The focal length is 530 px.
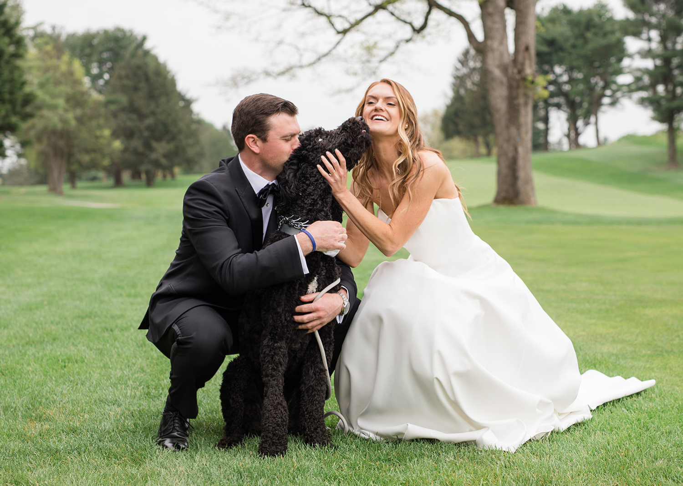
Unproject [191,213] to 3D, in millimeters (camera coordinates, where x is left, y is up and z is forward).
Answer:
(795, 155, 2785)

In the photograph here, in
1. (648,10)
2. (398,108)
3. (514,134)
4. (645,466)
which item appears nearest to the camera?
(645,466)

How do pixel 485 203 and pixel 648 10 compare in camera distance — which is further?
pixel 648 10

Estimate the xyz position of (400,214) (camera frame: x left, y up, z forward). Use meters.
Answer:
(-0.35, 0.17, 3.13)

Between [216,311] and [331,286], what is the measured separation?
67 centimetres

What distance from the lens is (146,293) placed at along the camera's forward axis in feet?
24.0

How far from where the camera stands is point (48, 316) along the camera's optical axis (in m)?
5.89

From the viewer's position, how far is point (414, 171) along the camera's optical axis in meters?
3.15

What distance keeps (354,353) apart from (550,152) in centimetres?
5974

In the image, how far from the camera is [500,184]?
19.7 metres

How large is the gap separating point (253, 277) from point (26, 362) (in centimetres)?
291

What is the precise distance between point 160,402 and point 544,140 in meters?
65.5

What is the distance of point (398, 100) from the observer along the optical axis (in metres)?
3.11

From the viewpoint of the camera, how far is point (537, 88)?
1795 cm

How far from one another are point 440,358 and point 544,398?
760 millimetres

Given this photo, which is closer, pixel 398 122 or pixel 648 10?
pixel 398 122

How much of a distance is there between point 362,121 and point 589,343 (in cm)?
371

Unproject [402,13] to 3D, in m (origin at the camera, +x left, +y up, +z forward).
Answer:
(-2.19, 8.27, 18.98)

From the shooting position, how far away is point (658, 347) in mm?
4996

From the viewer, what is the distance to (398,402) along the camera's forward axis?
9.62ft

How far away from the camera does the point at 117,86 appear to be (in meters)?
48.8

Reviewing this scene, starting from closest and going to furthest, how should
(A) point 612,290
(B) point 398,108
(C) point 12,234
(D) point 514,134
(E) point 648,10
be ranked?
(B) point 398,108 → (A) point 612,290 → (C) point 12,234 → (D) point 514,134 → (E) point 648,10

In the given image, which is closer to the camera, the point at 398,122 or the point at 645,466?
the point at 645,466
